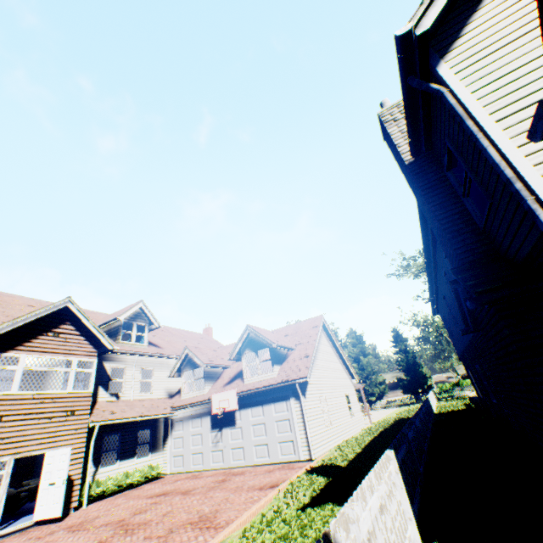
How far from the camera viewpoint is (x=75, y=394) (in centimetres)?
1287

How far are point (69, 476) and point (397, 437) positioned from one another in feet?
44.9

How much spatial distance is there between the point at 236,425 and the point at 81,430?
7.36 metres

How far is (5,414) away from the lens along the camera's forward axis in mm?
10625

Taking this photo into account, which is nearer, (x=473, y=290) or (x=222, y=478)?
(x=473, y=290)

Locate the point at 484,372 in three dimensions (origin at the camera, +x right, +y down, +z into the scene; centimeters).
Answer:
(888, 419, 1130)

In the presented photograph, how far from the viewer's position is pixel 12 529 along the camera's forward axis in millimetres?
9789

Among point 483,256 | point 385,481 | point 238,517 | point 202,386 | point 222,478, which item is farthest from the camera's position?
point 202,386

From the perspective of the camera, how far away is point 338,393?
18266 mm

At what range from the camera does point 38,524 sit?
1039 centimetres

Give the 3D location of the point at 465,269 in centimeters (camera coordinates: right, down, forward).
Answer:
(354, -4, 496)

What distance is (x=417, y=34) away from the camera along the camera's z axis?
4.10 metres

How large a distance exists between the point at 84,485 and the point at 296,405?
10313 millimetres

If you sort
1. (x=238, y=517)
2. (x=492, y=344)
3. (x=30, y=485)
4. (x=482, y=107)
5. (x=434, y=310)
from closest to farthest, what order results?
(x=482, y=107) < (x=492, y=344) < (x=238, y=517) < (x=30, y=485) < (x=434, y=310)

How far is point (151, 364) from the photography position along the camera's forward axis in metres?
18.2

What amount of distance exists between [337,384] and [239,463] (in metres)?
7.93

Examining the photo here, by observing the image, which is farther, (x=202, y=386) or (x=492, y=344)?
(x=202, y=386)

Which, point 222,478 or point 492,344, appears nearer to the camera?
point 492,344

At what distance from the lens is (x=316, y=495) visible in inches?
306

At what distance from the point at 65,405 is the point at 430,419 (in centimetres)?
1960

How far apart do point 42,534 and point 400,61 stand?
16.4 m

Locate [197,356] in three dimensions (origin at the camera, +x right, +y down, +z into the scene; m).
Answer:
(-4.74, 5.45, 17.34)

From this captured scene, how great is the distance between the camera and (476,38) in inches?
164
